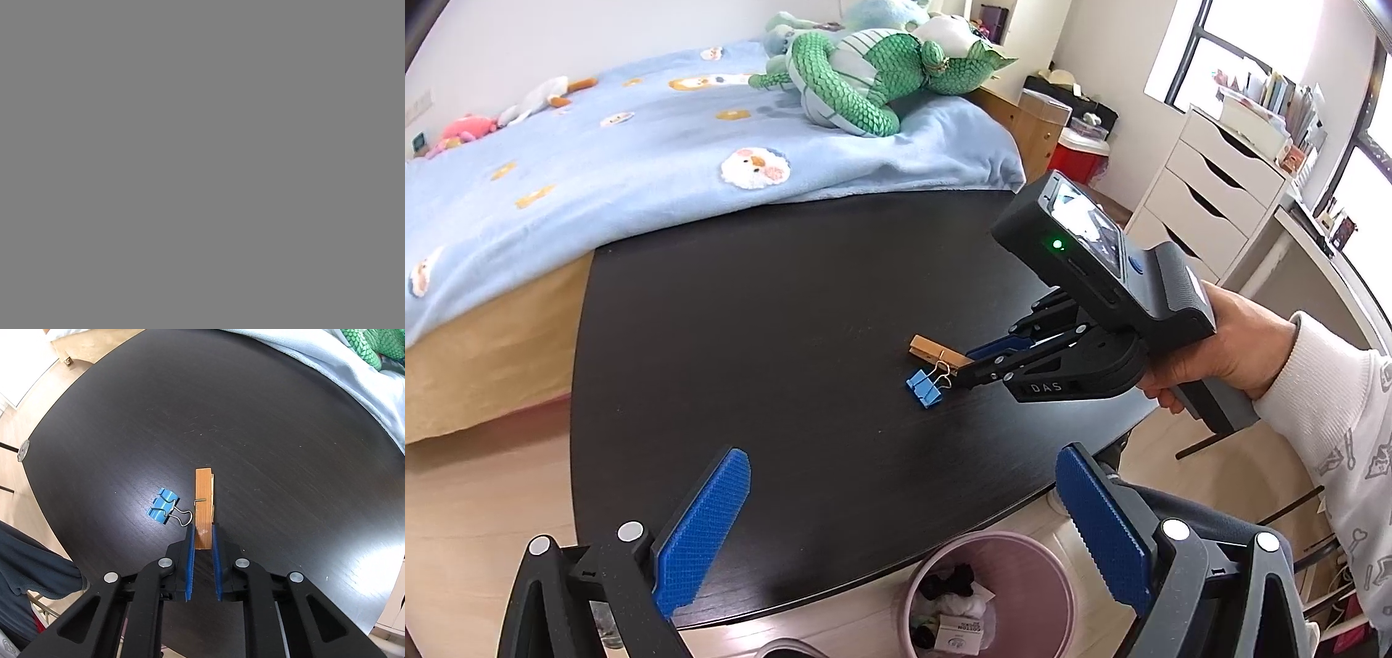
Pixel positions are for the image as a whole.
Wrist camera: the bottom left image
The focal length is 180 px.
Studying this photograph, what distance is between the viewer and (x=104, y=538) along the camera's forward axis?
135mm

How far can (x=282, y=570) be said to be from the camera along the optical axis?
0.404ft

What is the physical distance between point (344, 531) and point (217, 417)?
0.168 meters

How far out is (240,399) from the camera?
16.3 centimetres

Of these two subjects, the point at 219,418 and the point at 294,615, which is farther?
the point at 219,418

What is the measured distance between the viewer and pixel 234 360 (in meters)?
0.181

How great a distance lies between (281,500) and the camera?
5.40 inches

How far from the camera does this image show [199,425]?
0.512 feet

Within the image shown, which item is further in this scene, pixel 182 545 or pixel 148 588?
pixel 182 545

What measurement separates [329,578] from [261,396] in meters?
0.197

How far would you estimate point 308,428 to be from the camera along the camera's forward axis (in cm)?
15.3

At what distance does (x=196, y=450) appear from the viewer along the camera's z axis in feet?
0.492

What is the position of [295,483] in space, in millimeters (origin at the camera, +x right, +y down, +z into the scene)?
(82, -8, 140)

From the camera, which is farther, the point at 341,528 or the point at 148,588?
the point at 341,528

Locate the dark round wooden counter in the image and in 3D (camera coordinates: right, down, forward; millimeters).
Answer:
(259,415), at (57, -78, 157)

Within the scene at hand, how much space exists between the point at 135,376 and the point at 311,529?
262mm

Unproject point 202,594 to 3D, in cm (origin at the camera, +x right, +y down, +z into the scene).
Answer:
(0.0, 8.0, 12.2)

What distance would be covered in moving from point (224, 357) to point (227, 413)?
0.346 feet
